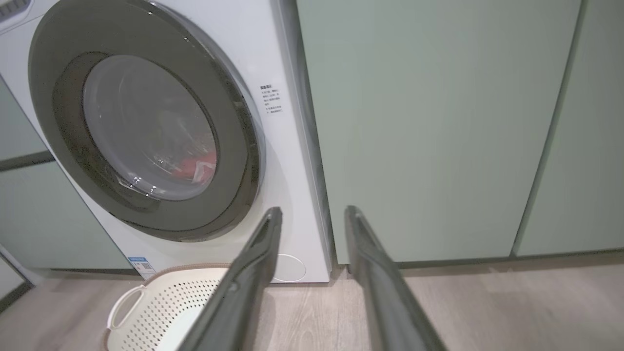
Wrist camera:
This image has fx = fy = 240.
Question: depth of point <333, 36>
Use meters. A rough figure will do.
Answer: 0.39 meters

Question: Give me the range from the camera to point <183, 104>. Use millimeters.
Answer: 500 millimeters

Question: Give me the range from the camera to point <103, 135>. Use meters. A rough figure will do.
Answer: 0.55 meters

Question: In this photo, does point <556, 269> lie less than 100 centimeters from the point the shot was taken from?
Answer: Yes

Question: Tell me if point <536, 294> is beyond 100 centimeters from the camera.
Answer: No

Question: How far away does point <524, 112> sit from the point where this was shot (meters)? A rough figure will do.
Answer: 0.42 meters

